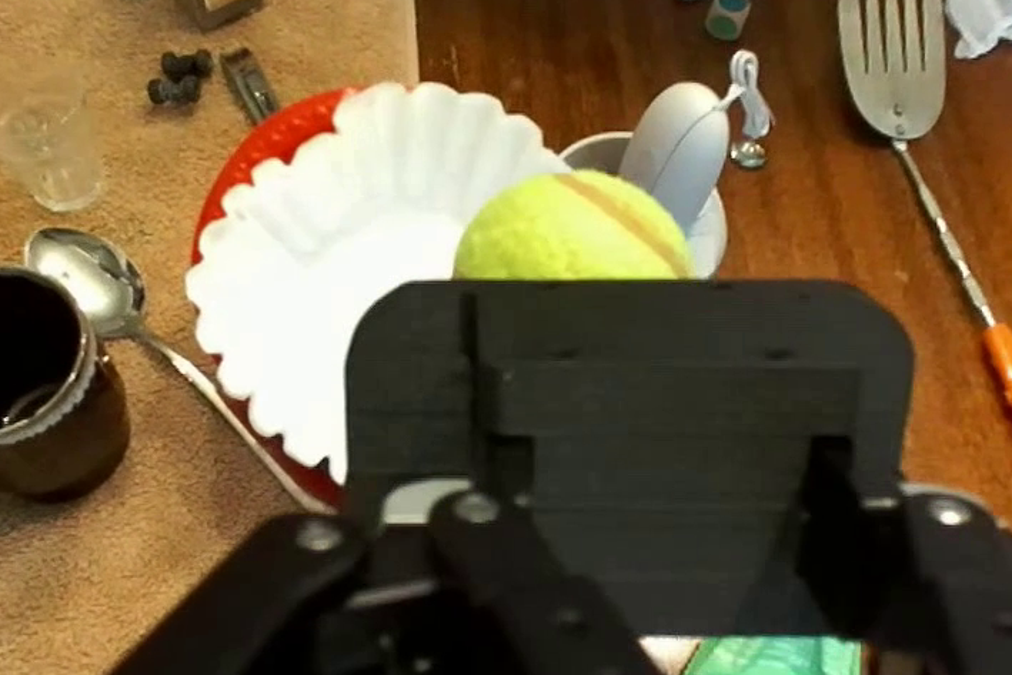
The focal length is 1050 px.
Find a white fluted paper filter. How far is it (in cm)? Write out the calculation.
Pixel: (347, 220)
Edges: (241, 398), (461, 93)
Apparent size = √((461 − 241)² + (398 − 93)²) = 376 px
Real size ≈ 14.3 cm
Depth = focal length × real size / apparent size = 1050 × 14.3 / 376 = 39.9 cm
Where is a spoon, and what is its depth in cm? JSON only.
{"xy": [74, 256], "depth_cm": 48.2}
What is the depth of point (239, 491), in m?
0.45
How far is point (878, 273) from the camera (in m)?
0.52
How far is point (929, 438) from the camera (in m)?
0.47
